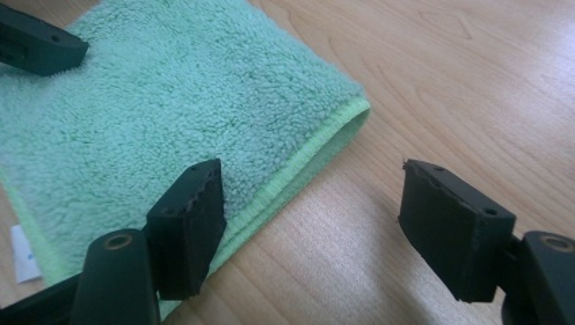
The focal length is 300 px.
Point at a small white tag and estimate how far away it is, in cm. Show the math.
Pixel: (26, 270)
Endpoints: (16, 227), (29, 279)
Size in pixels = sqrt((29 - 16)^2 + (279 - 227)^2) = 54 px
Actual size ≈ 1.9 cm
Distance = focal length * actual size / size in pixels = 300 * 1.9 / 54 = 10.6 cm
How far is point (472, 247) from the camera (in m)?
0.064
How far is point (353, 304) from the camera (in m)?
0.099
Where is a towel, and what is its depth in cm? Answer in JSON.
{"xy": [197, 87], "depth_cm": 10.4}
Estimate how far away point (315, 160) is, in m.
0.108
